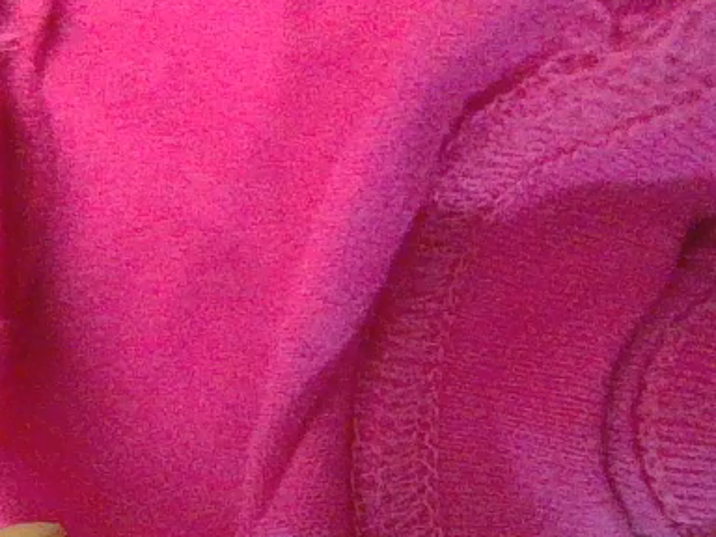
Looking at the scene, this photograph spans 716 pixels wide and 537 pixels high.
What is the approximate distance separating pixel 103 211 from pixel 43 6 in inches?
1.08

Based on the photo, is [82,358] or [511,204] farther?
[82,358]

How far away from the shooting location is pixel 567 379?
75mm

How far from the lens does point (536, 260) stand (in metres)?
0.076

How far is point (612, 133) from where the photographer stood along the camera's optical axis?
6.9 centimetres

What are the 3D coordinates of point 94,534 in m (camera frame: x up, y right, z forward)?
(-0.038, -0.038, 0.101)

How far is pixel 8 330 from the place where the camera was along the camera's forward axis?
102 mm

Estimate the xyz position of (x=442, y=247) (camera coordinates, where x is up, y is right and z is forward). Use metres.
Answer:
(0.002, 0.009, 0.076)

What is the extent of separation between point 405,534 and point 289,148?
45 millimetres

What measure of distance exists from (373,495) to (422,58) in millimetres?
45

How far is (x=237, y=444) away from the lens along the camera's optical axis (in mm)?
95

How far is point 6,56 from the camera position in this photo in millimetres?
94

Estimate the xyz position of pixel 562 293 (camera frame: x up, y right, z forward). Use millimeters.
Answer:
(-3, 21, 75)

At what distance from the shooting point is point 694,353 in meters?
0.070

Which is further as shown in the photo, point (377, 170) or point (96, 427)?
point (96, 427)

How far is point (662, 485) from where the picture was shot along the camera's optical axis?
7.0 centimetres

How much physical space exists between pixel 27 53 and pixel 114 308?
35 mm

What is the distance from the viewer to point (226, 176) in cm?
8.8

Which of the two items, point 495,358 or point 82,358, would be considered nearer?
point 495,358

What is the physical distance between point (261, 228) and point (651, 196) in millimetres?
43

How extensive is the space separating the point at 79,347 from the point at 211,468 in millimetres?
25
